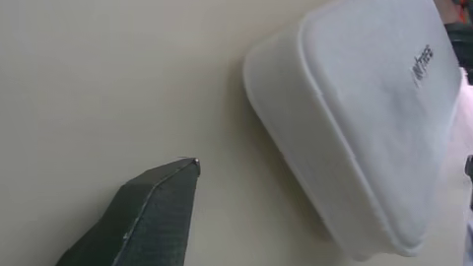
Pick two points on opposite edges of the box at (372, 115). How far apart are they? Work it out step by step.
True span ≈ 7.7 cm
Opposite edges: (321, 7), (426, 230)
Span in the image = √((426 − 321)² + (230 − 7)²) = 246 px
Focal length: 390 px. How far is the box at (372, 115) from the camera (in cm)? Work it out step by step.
Depth = focal length × true span / span in the image = 390 × 7.7 / 246 = 12.2 cm
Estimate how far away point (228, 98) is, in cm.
11.9
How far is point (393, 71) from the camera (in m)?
0.142
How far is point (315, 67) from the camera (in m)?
0.104
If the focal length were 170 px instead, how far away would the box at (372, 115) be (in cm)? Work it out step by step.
Depth = focal length × true span / span in the image = 170 × 7.7 / 246 = 5.3 cm
